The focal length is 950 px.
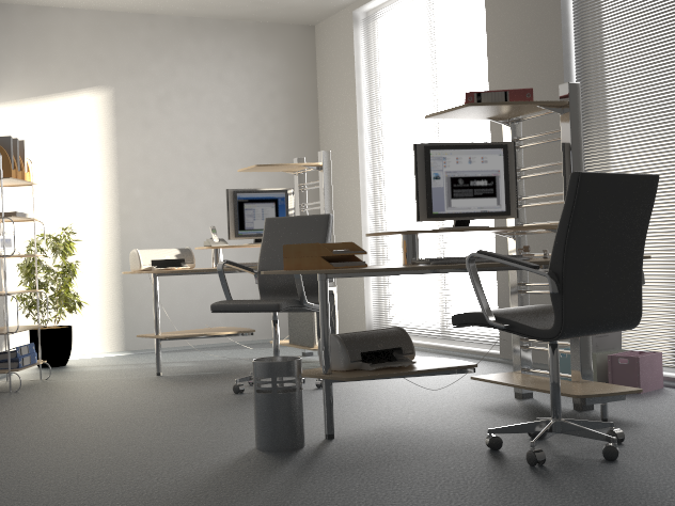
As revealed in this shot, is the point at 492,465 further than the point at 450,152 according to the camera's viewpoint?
No

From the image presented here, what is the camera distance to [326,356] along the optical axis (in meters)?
4.07

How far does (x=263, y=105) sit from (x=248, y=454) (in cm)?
546

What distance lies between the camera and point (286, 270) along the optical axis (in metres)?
4.22

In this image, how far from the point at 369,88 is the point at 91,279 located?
116 inches

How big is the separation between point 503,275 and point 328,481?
343 cm

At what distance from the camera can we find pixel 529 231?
486 centimetres

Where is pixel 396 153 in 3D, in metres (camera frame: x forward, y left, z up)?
(8.11, -0.51, 0.85)

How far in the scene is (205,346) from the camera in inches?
335

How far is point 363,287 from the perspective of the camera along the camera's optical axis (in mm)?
8366

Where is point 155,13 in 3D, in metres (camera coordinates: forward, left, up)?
(8.38, 1.61, 2.12)

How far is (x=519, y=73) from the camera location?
6.23m

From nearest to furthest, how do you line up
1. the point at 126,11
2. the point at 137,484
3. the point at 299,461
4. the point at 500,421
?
1. the point at 137,484
2. the point at 299,461
3. the point at 500,421
4. the point at 126,11

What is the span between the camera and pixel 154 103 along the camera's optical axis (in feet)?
27.5

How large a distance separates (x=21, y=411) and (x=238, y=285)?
142 inches

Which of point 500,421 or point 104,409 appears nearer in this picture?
point 500,421

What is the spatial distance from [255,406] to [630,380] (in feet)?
7.07

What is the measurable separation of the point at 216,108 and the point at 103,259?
1.72 meters

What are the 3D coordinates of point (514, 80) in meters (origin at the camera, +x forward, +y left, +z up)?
(6.28, -1.17, 1.14)

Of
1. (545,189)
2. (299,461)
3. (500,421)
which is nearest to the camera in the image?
(299,461)

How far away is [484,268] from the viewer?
162 inches

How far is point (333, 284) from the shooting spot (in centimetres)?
703

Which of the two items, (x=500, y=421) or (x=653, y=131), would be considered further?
(x=653, y=131)
